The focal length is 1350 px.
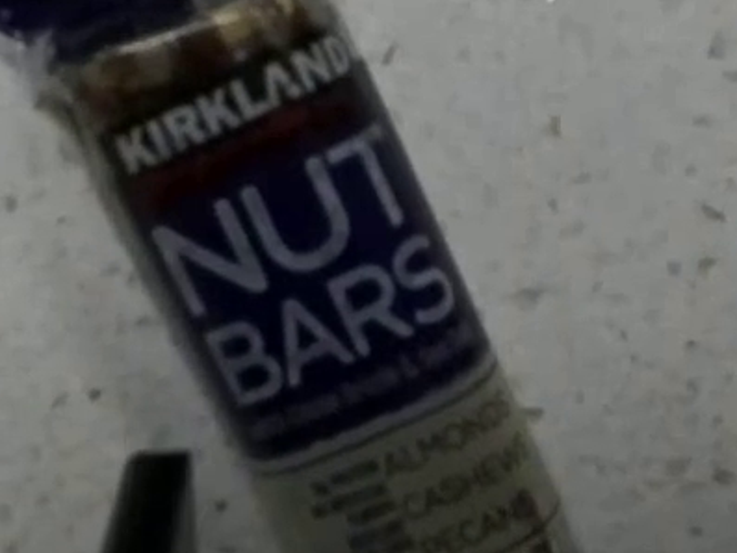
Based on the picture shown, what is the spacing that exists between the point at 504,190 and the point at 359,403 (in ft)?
0.120

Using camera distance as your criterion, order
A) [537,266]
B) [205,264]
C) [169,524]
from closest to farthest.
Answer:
[169,524]
[205,264]
[537,266]

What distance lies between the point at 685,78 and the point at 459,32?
3.0 centimetres

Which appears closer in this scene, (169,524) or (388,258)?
(169,524)

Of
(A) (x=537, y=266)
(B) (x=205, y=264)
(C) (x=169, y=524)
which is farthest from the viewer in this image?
(A) (x=537, y=266)

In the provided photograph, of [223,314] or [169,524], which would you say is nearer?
[169,524]

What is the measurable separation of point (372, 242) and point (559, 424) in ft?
0.142

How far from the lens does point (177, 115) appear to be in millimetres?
156

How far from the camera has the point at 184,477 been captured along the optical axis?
5.87 inches

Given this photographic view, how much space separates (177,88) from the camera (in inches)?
6.14

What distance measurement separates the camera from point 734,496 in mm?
188

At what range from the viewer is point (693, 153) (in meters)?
0.180

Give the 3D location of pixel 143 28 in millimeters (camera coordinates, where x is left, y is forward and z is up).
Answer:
(26, 156, 28)

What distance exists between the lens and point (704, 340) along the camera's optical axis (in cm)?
18.4

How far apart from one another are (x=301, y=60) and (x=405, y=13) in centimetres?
2.4

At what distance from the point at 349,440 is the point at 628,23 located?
0.211 ft

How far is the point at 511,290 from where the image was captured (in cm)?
18.2

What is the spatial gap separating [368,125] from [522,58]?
0.028m

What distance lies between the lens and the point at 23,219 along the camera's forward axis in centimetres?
17.6

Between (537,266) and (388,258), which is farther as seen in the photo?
(537,266)

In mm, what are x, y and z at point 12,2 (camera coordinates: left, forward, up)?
(42, 157, 32)

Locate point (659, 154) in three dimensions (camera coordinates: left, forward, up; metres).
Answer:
(-0.038, 0.180, 0.016)

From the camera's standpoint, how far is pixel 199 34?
15.6cm
